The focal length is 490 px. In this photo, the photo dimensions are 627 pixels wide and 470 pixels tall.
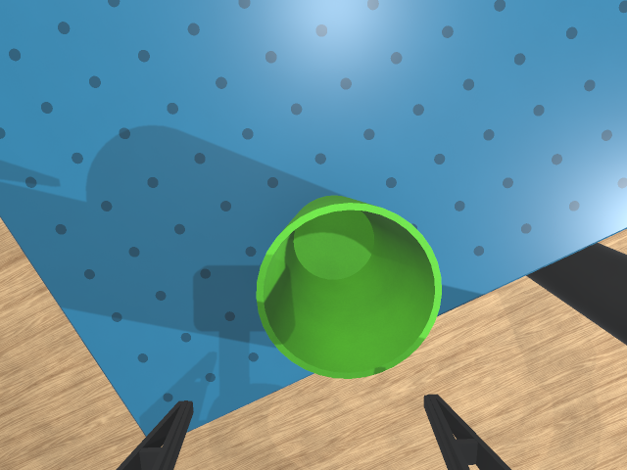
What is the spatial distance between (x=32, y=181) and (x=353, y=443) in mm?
912

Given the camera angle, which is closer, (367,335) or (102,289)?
(367,335)

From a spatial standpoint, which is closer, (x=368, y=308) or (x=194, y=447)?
(x=368, y=308)

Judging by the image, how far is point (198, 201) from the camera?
0.984 ft

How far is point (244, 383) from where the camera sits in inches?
12.94

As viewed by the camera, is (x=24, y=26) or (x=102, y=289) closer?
(x=24, y=26)

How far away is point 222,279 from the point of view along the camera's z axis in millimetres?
312

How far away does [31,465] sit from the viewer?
102.5 cm

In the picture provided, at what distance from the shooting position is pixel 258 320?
31.9 cm

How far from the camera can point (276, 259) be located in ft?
0.780

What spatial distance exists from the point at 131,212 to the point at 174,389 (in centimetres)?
12.1

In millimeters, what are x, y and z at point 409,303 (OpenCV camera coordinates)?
(46, 33, 237)

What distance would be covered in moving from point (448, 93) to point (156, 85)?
170mm

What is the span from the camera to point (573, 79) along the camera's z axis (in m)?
0.290

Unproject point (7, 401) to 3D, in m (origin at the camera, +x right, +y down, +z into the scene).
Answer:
(-0.616, 0.336, 0.990)

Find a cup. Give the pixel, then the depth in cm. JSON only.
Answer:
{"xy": [348, 289], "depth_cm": 29.5}

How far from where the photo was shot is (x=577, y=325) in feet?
3.241

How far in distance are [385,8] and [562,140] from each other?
132 millimetres
